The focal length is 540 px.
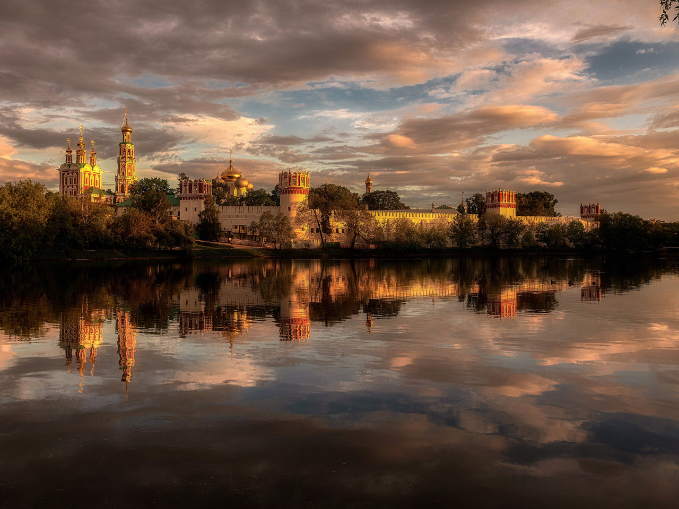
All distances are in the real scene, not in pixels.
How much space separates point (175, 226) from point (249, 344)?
2352 inches

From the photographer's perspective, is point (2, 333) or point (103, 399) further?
point (2, 333)

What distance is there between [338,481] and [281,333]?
921cm

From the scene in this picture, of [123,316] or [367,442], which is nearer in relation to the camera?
[367,442]

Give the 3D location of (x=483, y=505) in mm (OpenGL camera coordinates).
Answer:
(1476, -2574, -5488)

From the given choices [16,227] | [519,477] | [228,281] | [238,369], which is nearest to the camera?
[519,477]

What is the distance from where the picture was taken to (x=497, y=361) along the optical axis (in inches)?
451

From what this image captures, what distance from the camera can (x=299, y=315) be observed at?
18719mm

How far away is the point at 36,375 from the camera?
1020 centimetres

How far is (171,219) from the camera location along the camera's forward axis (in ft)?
243

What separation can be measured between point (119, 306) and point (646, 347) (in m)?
17.8

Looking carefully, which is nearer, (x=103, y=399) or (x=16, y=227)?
(x=103, y=399)

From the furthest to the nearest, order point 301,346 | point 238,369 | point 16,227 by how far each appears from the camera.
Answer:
point 16,227, point 301,346, point 238,369

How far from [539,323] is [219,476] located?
13321 millimetres

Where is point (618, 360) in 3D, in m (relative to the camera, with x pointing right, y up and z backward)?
(6.04, -2.30, -11.60)

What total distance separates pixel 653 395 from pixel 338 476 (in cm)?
601

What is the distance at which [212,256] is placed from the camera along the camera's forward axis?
71.9 meters

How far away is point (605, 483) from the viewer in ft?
19.4

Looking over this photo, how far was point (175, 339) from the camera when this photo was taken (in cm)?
1405

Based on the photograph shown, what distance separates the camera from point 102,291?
26.6 metres

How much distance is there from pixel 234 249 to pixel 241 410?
2752 inches

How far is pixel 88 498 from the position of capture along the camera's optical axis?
5.63m

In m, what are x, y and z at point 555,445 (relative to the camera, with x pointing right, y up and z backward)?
(2.78, -2.46, -6.89)
